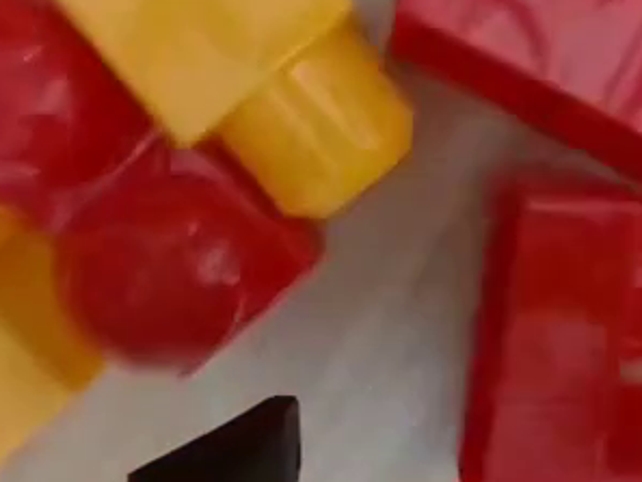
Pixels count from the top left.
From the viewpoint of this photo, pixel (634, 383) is 4 inches away.
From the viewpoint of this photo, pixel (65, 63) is 4 inches away.
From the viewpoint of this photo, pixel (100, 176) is 4 inches away.
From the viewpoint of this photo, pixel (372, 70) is 4 inches away.
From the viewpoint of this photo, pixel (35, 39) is 4 inches away.
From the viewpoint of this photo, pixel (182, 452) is 3 inches away.
